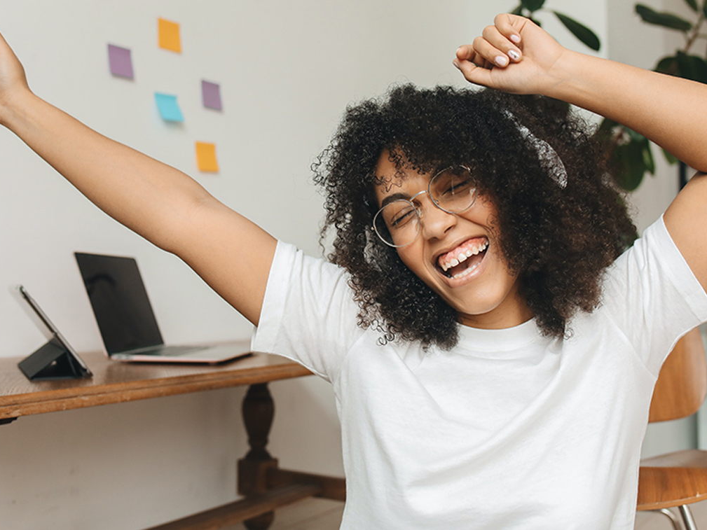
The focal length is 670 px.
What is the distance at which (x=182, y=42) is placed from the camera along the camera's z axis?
2028mm

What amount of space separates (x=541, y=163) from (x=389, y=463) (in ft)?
1.67

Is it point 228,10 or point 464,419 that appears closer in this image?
point 464,419

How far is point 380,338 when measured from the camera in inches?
40.5

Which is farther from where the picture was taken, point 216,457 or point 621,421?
point 216,457

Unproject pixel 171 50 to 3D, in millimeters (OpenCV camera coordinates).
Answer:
(-535, -632, 1991)

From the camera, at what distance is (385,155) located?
106cm

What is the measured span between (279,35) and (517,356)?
1719mm

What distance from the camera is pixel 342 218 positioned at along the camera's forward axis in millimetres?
1181

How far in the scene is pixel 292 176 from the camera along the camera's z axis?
238 centimetres

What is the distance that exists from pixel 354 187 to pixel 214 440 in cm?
129

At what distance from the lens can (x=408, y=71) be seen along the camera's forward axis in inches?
116

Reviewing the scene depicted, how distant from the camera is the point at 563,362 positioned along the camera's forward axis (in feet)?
3.12

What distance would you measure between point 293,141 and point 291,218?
0.27 meters

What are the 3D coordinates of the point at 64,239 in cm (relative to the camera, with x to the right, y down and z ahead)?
(-74, -7, 174)

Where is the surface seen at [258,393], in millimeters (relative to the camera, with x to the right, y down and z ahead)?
(-292, 397, 2089)

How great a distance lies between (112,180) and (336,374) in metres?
0.44

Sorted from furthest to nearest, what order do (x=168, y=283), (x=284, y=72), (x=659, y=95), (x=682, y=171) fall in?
(x=682, y=171) > (x=284, y=72) > (x=168, y=283) > (x=659, y=95)

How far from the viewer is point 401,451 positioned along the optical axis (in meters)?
0.96

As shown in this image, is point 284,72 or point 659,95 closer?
point 659,95

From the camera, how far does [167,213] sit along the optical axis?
95 centimetres

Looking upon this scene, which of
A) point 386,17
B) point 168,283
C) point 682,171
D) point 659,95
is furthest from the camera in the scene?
point 682,171

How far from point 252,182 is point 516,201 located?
1.35m
